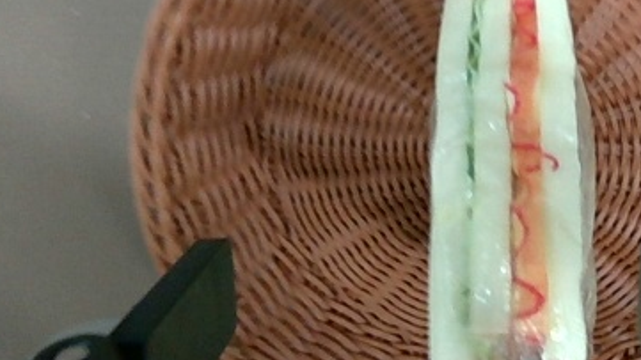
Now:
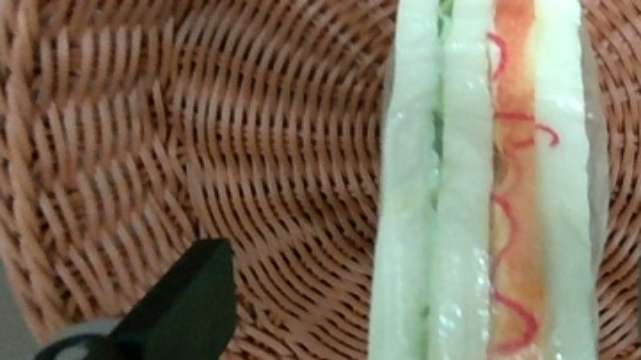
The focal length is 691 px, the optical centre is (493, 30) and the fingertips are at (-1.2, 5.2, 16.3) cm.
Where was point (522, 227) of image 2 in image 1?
[532, 231]
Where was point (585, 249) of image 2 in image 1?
[578, 245]
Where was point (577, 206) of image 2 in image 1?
[573, 214]
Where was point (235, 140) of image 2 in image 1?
[313, 157]
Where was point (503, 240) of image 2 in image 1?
[519, 240]
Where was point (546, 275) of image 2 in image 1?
[549, 265]
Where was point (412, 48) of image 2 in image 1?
[450, 97]
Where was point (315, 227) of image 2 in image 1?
[380, 223]
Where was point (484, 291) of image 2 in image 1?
[505, 277]
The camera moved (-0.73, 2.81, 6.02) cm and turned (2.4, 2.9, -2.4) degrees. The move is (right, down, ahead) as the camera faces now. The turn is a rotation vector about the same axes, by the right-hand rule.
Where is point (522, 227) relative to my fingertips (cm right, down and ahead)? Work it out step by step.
In image 1: (532, 231)
Lens distortion: small
Without the rotation = (532, 231) rotated by (-2.4, -2.9, 2.4) degrees = (488, 263)
Disparity in y = 263 - 227 = 36 px
Pixels from centre = 263 - 30 = 233 px
Depth = (focal length · move down - pixels from centre · move ahead) / disparity = (691 · 2.81 - 233 · 6.02) / 36 = (1941.71 - 1402.66) / 36 = 539.05 / 36 = 15.0 cm
Right of the camera = (x - centre x) · depth / focal length = (522 - 493) · 15.0 / 691 = 0.6 cm
Down from the camera = (y - centre y) · depth / focal length = (227 - 30) · 15.0 / 691 = 4.3 cm
From the fingertips = (right, down, depth) - fingertips = (0.6, 4.3, 15.0) - (-1.2, 5.2, 16.3) = (1.8, -0.9, -1.3) cm
Would the fingertips close on that exact spot? maybe
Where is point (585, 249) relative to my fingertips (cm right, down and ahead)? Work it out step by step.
In image 1: (578, 245)
Lens distortion: small
Without the rotation = (578, 245) rotated by (-2.4, -2.9, 2.4) degrees = (534, 279)
Disparity in x = 534 - 585 = -51 px
Pixels from centre = 534 - 493 = 41 px
Depth = (focal length · move right - pixels from centre · move ahead) / disparity = (691 · (-0.73) - 41 · 6.02) / (-51) = (-504.43 - 246.82) / (-51) = -751.25 / (-51) = 14.7 cm
Right of the camera = (x - centre x) · depth / focal length = (585 - 493) · 14.7 / 691 = 2.0 cm
Down from the camera = (y - centre y) · depth / focal length = (249 - 30) · 14.7 / 691 = 4.7 cm
From the fingertips = (right, down, depth) - fingertips = (2.0, 4.7, 14.7) - (-1.2, 5.2, 16.3) = (3.2, -0.5, -1.6) cm
Would the fingertips close on that exact spot? maybe
